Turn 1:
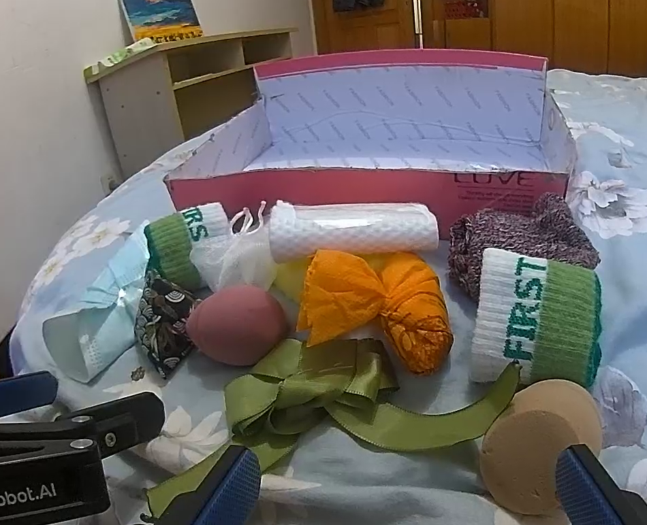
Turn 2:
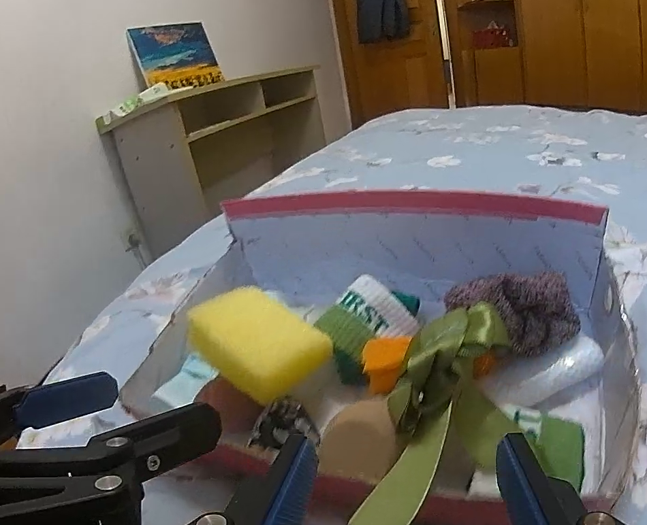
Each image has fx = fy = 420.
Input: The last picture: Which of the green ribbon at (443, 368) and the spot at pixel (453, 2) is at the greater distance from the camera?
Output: The spot at pixel (453, 2).
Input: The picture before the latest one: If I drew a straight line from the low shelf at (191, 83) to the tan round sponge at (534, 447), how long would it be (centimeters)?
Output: About 164.5 cm.
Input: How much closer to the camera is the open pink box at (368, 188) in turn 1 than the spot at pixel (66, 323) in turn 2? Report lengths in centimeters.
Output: 106.1 cm.
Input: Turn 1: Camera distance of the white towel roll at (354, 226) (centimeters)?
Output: About 19.2 cm.
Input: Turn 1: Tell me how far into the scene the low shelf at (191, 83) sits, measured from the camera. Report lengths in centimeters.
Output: About 145.0 cm.
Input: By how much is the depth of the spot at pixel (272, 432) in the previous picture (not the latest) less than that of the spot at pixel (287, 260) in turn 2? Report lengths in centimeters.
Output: 18.3 cm.
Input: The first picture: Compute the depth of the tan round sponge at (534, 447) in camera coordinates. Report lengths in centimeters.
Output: About 10.7 cm.
